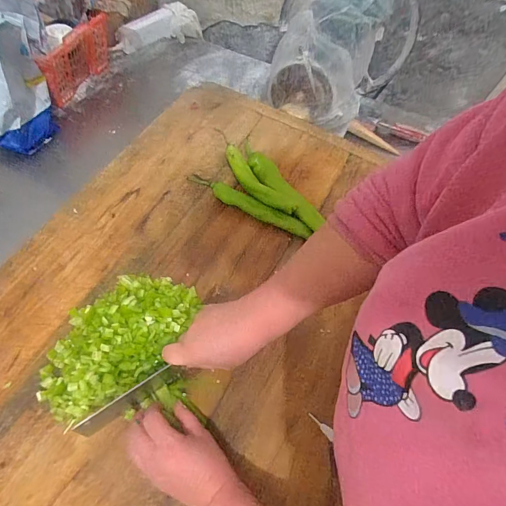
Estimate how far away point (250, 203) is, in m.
0.587
